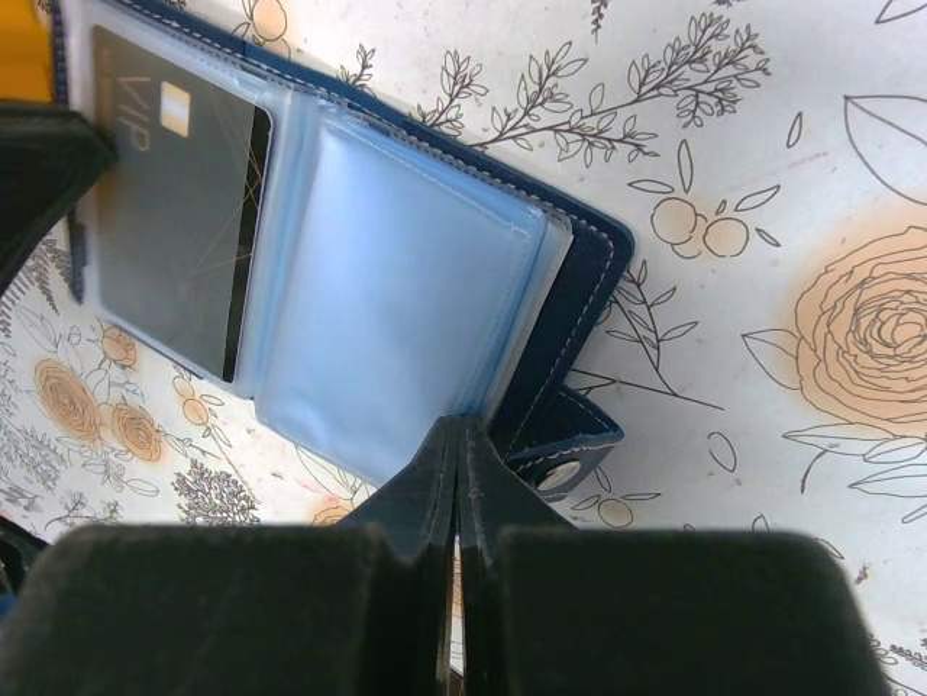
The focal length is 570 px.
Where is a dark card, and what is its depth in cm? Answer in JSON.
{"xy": [178, 203], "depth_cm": 15.1}
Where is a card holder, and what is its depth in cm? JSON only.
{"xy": [410, 282], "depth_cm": 13.4}
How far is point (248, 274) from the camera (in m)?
0.153
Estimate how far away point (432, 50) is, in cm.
12.1
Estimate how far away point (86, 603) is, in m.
0.031
